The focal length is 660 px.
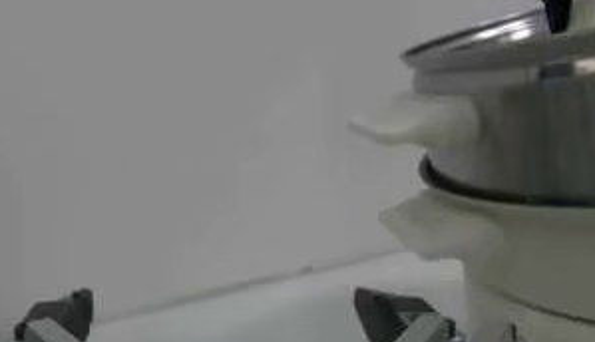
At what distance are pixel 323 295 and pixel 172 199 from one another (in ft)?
0.61

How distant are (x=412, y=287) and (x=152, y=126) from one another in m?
0.30

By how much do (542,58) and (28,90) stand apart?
0.53m

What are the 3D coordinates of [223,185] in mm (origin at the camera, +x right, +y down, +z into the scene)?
(-81, 16, 695)

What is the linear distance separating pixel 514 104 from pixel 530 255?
0.07 m

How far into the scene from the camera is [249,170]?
69.5 cm

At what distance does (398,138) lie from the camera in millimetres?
329

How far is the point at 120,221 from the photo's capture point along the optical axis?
68.9 centimetres

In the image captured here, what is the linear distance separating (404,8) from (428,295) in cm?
28.3

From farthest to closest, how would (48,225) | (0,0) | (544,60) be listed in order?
(48,225)
(0,0)
(544,60)

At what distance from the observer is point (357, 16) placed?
677 mm

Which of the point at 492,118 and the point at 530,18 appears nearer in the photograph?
the point at 492,118

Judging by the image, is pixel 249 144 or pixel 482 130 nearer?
pixel 482 130

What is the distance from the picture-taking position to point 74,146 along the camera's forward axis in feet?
2.18

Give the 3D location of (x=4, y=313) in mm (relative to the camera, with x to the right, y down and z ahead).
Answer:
(-326, 160, 693)

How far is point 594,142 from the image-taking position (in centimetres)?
28.1

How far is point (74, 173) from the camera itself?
2.204 feet

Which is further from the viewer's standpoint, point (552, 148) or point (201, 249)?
point (201, 249)

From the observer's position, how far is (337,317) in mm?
612

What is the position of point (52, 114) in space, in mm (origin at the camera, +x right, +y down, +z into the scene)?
(-257, -59, 656)

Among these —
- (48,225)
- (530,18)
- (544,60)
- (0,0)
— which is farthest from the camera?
(48,225)

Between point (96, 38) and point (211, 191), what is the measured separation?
201 millimetres

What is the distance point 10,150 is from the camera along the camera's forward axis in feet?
2.16
